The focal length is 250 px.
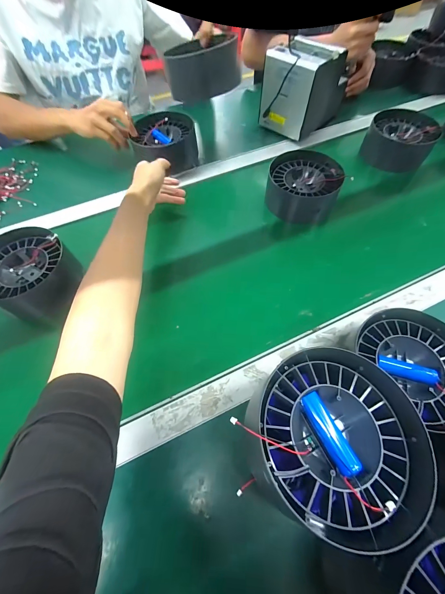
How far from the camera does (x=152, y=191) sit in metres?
0.410

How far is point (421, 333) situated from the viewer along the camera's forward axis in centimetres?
32.6

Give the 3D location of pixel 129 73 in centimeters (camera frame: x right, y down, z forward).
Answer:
(-24.9, -60.0, 68.2)

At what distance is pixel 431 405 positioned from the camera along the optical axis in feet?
0.928

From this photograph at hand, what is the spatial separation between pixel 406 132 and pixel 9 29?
0.896 metres

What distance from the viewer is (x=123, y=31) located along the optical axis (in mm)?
621

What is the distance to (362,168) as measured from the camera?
61.9 cm

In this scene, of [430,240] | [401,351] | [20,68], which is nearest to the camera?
[401,351]

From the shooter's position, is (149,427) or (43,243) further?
(43,243)

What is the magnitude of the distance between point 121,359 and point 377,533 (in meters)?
0.257

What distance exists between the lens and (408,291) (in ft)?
1.375

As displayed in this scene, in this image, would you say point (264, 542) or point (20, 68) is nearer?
point (264, 542)

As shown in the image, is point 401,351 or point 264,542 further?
point 401,351

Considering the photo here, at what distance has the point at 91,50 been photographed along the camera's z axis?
63.7cm

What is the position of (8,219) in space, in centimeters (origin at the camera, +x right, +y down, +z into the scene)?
(-43.6, -15.9, 51.7)

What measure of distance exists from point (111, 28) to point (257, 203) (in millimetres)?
543

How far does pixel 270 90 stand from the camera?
1.893 ft

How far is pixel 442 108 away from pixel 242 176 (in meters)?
0.543

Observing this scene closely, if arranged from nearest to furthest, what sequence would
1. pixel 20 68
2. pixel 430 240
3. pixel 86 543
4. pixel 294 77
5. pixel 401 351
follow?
pixel 86 543
pixel 401 351
pixel 430 240
pixel 294 77
pixel 20 68

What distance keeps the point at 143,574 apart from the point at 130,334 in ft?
0.831

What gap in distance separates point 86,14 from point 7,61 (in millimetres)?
208

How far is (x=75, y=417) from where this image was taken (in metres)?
0.183

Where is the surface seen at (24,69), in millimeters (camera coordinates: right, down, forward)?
(-463, -532, 593)
